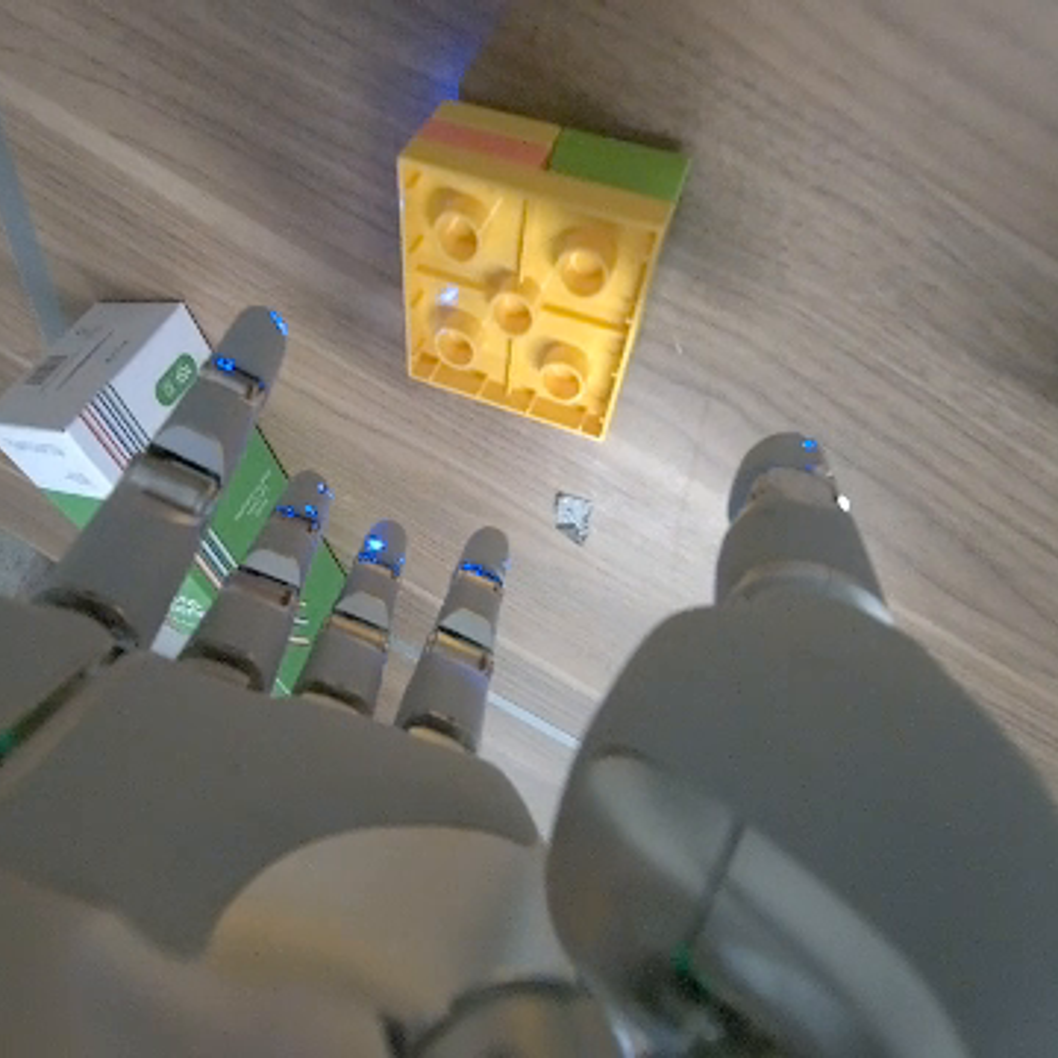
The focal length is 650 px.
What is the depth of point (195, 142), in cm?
21.2
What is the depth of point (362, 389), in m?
0.269
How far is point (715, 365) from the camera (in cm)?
19.5
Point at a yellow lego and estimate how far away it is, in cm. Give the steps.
Position in the image: (533, 201)
Edge pixels: (403, 225), (645, 299)
Span in the image = √((645 - 403)² + (299 - 225)²) = 253 px
True span ≈ 6.2 cm
Distance = focal length × true span / span in the image = 650 × 6.2 / 253 = 15.9 cm
